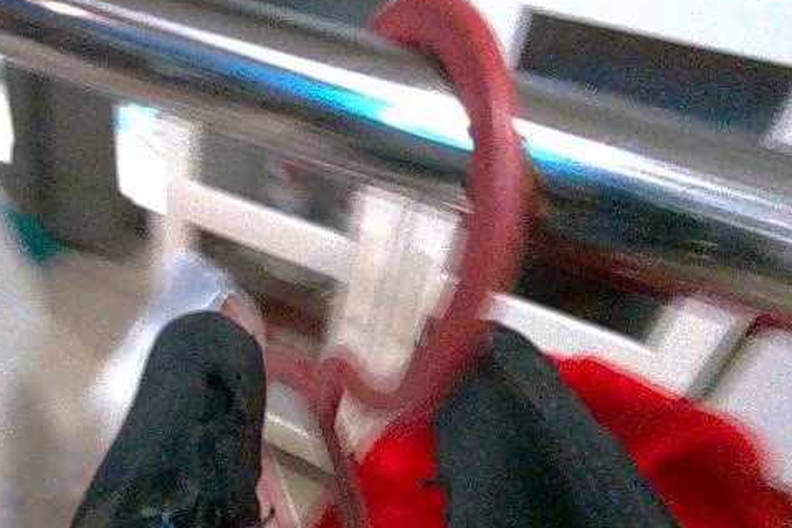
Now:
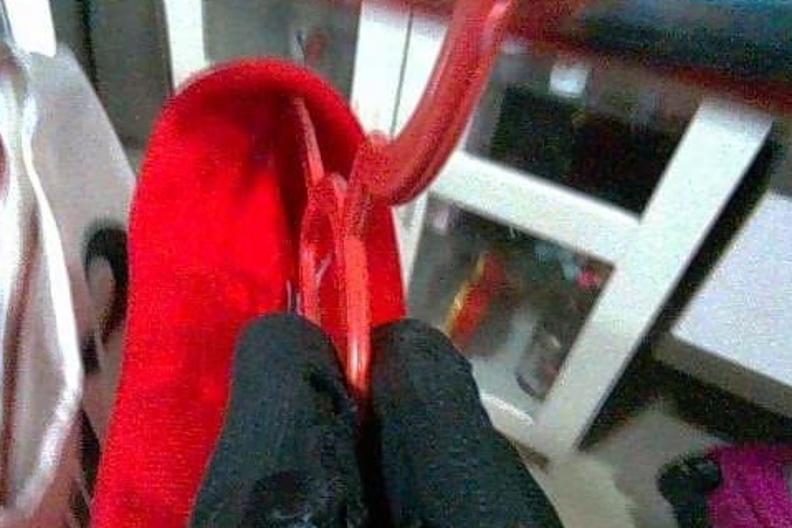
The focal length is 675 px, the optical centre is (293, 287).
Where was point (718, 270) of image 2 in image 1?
[735, 392]
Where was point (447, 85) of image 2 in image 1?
moved
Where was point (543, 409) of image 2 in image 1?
out of view
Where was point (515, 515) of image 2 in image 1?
on the gripper
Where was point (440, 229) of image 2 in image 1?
hidden
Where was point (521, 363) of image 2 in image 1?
hidden
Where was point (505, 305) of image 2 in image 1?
hidden
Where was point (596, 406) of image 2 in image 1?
out of view
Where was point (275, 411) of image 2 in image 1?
on the gripper
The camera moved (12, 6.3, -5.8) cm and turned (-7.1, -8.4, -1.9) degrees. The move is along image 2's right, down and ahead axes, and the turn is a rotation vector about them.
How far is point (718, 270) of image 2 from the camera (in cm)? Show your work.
Same point in image 1: (735, 392)
Lens distortion: small
With the camera's turn undone = (735, 392) rotated by (7.1, 8.4, 1.9) degrees = (882, 332)
Disparity in x = 882 - 718 = 164 px
Pixels from centre = 882 - 293 = 589 px
Depth = (focal length * move right - pixels from centre * move ahead) / disparity = (675 * 12 - 589 * (-5.8)) / 164 = (8100 - (-3416.2)) / 164 = 11516.2 / 164 = 70.2 cm
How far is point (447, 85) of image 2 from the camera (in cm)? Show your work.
Same point in image 1: it moved, so can't triangulate
Estimated depth ~ 6.5 cm
